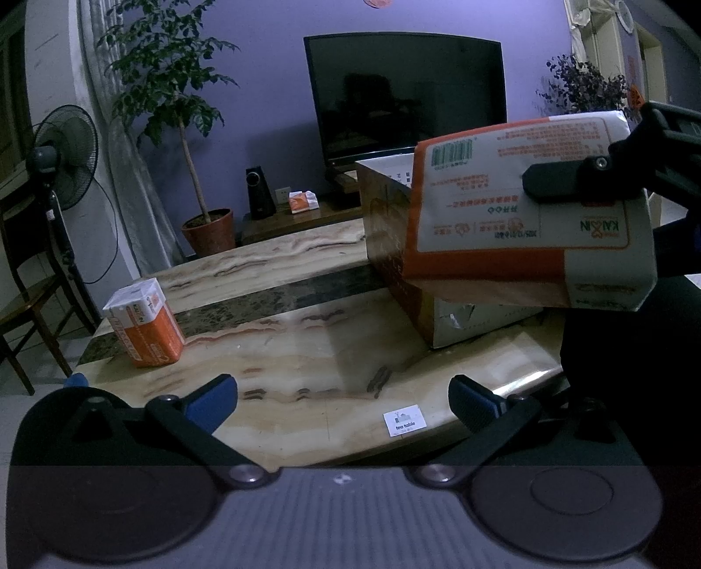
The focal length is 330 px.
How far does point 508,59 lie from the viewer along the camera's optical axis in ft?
4.784

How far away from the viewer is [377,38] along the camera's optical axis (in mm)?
1107

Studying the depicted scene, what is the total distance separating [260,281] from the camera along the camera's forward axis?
680 millimetres

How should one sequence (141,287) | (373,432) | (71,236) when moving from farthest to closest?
(71,236) → (141,287) → (373,432)

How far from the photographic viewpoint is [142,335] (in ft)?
1.454

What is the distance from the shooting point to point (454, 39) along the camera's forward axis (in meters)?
1.155

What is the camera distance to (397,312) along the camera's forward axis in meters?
0.516

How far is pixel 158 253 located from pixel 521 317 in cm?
143.4

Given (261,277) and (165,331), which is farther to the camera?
(261,277)

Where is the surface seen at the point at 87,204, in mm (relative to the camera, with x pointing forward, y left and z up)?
(1014, 1081, 420)

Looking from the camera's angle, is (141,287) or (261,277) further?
(261,277)

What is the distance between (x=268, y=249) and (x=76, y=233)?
1.006m

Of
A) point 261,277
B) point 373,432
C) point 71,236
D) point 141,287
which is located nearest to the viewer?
point 373,432

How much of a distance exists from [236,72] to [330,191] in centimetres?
83.4

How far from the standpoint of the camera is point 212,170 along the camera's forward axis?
148.6 centimetres

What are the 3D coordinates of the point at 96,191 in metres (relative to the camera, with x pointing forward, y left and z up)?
(1.012, 1.036, 0.471)

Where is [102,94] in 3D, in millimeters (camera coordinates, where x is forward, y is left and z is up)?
(900, 1056, 918)

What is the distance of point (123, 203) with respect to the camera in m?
1.170

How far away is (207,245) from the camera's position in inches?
51.41

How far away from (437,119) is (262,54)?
0.947 meters

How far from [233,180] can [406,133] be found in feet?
2.982

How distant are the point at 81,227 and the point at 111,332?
85.0 centimetres

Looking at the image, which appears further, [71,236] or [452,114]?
[452,114]
